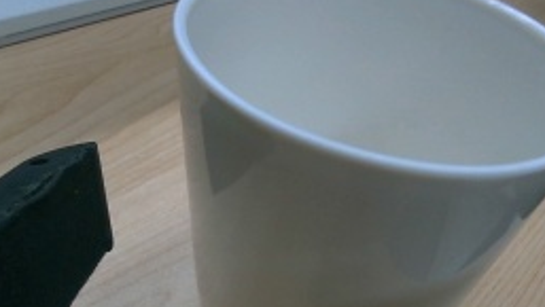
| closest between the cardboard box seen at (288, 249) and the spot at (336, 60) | no cardboard box in this image |
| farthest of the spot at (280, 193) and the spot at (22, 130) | the spot at (22, 130) |
